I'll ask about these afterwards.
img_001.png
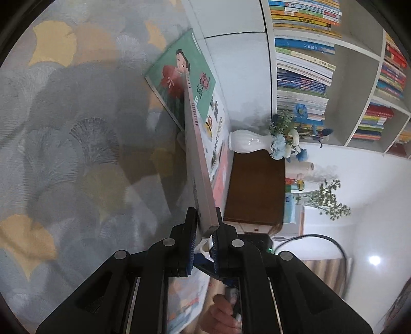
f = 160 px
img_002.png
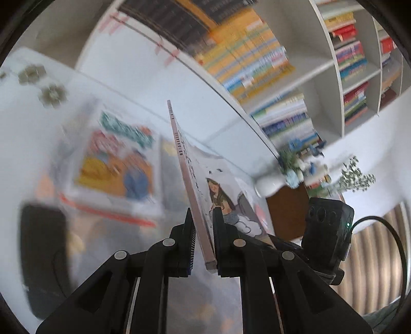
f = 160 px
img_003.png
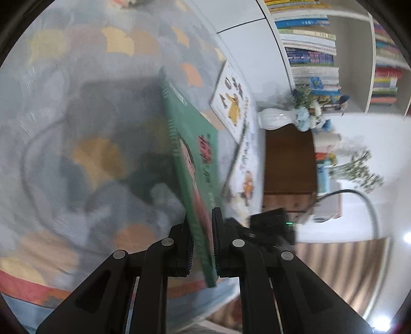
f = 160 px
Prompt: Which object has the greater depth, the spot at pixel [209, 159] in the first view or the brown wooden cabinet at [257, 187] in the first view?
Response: The brown wooden cabinet at [257, 187] in the first view.

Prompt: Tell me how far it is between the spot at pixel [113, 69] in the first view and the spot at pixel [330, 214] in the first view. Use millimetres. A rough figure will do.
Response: 1252mm.

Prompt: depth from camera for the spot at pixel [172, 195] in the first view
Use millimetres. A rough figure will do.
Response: 229mm.

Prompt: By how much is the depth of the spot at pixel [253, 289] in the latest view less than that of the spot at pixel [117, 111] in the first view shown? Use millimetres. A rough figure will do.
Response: 79mm.

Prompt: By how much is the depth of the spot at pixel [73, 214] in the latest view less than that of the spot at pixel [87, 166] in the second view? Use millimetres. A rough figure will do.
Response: 112mm.

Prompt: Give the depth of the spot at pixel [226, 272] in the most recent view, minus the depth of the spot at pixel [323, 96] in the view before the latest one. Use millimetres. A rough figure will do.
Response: -483mm.

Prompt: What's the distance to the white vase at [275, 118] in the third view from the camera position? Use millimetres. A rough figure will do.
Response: 564mm.

